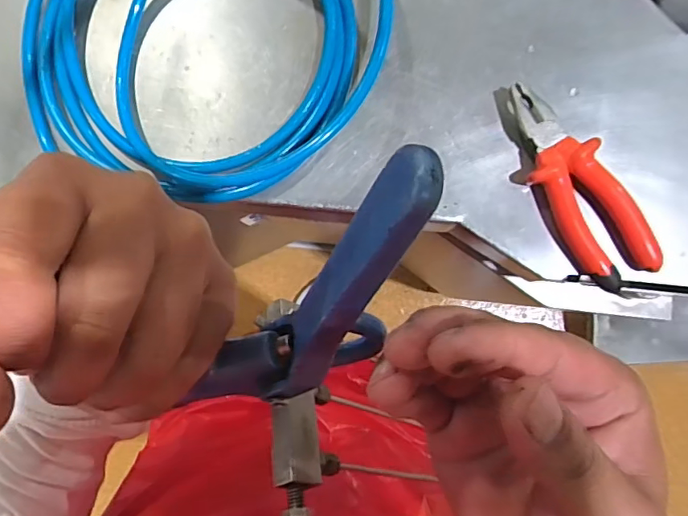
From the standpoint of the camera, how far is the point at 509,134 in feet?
1.602

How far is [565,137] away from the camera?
46.0cm

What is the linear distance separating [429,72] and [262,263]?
0.892 m

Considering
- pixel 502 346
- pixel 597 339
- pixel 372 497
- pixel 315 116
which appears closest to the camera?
pixel 502 346

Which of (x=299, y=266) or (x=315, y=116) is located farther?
(x=299, y=266)

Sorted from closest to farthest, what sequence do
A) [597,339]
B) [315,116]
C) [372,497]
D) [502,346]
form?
1. [502,346]
2. [372,497]
3. [315,116]
4. [597,339]

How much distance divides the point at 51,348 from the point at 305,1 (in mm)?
449

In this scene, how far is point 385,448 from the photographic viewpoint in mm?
335

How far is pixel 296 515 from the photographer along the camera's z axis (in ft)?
0.720

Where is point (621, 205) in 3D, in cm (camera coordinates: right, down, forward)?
(23.3, -4.4, 46.0)

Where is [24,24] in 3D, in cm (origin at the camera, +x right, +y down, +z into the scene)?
(-31.2, -22.8, 49.5)

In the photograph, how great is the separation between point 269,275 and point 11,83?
883mm

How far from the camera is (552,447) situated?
16.1cm

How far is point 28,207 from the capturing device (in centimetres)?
14.1

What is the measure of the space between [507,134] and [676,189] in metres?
0.149

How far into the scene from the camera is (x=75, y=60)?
494mm

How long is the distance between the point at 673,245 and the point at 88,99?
1.812 ft

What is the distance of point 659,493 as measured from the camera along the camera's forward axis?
19.1 cm

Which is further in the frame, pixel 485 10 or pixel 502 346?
pixel 485 10

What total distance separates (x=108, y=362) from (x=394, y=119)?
15.66 inches

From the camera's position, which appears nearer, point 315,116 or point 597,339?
point 315,116

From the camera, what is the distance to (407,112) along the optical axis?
0.497m

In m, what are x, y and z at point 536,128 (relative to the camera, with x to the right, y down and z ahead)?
(0.164, -0.111, 0.464)
